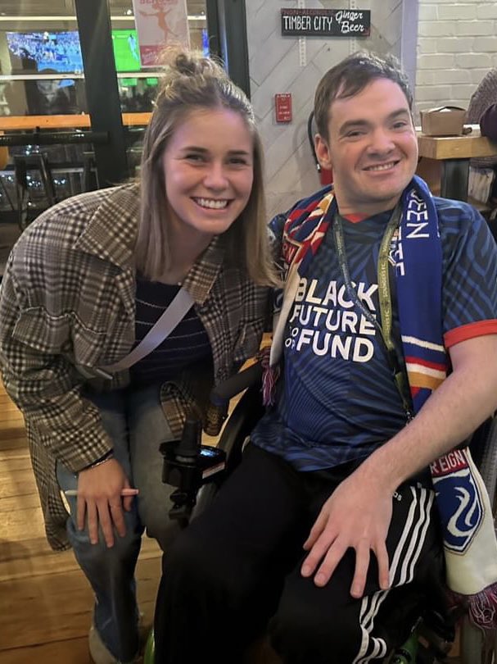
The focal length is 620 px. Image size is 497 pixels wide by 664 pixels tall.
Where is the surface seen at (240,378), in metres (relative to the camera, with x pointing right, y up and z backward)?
(-0.02, -0.09, -1.18)

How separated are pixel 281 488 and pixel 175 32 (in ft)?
10.7

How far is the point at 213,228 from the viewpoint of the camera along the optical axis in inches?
43.3

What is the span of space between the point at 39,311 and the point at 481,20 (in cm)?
358

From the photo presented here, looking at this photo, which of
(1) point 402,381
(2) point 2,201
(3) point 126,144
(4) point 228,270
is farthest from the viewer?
(2) point 2,201

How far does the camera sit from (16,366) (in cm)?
115

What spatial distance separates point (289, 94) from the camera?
3.54 meters

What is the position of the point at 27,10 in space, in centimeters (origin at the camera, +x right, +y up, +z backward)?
(-141, 205, -396)

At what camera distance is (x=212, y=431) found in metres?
1.29

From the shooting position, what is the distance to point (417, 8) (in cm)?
354

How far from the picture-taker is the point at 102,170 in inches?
148

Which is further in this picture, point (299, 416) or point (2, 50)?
point (2, 50)

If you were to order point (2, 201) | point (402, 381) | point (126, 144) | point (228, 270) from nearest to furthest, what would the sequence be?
point (402, 381) → point (228, 270) → point (126, 144) → point (2, 201)

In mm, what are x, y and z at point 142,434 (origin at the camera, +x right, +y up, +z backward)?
(-218, -211, -1284)

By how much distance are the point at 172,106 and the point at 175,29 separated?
2.86 meters

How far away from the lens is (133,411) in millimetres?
1319

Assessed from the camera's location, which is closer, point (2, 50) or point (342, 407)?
point (342, 407)

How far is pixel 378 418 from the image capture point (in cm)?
103

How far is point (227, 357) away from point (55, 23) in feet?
11.0

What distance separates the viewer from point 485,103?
2.46m

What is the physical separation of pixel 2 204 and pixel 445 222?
4259mm

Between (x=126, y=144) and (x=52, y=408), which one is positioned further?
(x=126, y=144)

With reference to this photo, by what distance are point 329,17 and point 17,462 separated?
2852mm
